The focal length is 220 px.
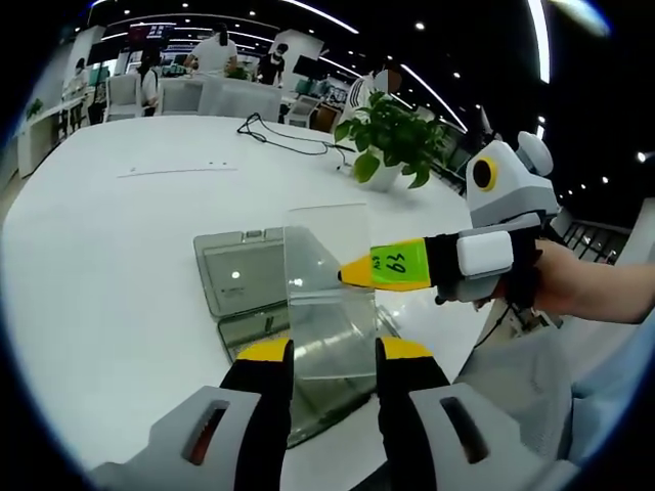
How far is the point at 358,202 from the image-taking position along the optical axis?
54.4cm

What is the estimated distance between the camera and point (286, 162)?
0.573 m

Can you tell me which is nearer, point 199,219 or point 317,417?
point 317,417

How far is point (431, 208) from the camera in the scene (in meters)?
0.805

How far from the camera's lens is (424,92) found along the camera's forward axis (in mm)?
3860

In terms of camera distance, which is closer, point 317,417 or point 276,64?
point 317,417

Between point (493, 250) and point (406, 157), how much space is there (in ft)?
1.812

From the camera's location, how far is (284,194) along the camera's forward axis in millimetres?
429

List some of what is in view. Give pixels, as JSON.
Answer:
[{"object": "thin clear plastic divider", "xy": [321, 307]}]

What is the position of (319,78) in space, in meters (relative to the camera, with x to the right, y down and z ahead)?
(-0.226, -2.818, 2.871)

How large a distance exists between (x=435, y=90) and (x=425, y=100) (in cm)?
41.2

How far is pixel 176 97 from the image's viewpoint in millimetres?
1031

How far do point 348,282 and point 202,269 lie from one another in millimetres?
166

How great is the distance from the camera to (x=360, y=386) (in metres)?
0.193

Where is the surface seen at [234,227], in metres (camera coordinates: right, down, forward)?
(-0.148, -0.025, 0.302)

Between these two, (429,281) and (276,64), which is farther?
(276,64)

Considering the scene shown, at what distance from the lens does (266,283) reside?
22.0cm

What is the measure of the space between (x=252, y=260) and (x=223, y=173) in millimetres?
280
